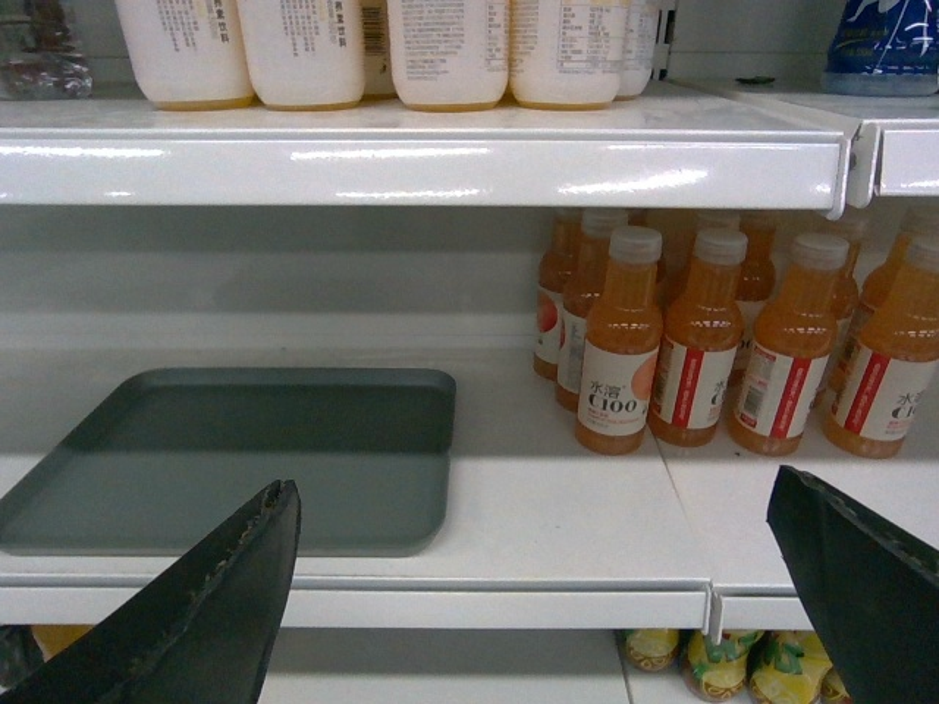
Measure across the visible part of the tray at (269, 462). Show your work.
True size ~ 34.9 cm
Edges: (41, 462), (448, 462)
Size in the image = 448 - 41 = 407 px
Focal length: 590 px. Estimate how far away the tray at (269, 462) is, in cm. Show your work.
Depth = focal length * true size / size in the image = 590 * 34.9 / 407 = 50.6 cm
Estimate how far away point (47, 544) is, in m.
0.426
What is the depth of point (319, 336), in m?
0.675
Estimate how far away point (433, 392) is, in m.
0.610
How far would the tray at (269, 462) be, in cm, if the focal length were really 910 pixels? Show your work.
Depth = focal length * true size / size in the image = 910 * 34.9 / 407 = 78.0 cm
